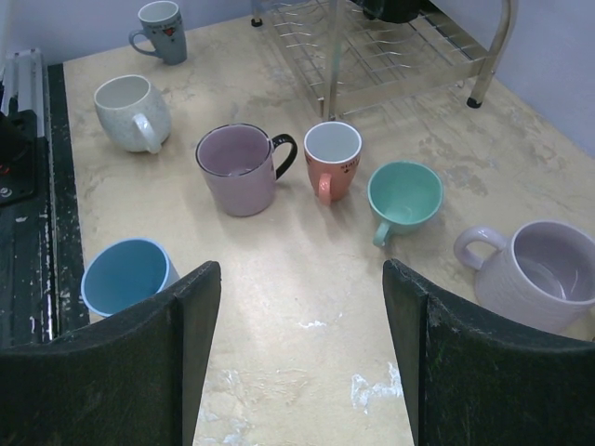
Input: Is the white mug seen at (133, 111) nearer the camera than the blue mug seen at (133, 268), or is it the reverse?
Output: the blue mug
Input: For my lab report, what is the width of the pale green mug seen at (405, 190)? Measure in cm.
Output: ~8.1 cm
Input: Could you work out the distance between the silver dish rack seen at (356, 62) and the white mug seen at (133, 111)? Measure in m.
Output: ~0.401 m
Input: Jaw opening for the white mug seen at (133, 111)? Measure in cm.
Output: ~9.1 cm
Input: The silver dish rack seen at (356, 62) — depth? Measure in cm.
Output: ~66.7 cm
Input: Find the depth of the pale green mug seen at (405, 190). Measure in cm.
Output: ~46.1 cm
